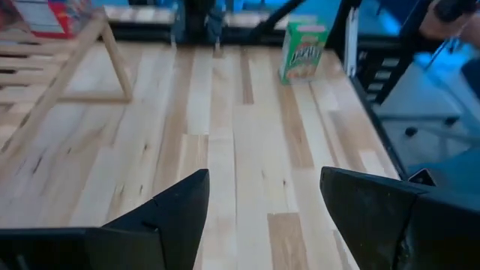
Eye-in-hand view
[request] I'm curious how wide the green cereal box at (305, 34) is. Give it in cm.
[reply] 7.8cm
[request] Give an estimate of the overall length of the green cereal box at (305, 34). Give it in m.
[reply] 0.120m
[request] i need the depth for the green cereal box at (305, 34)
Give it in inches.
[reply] 18.2in
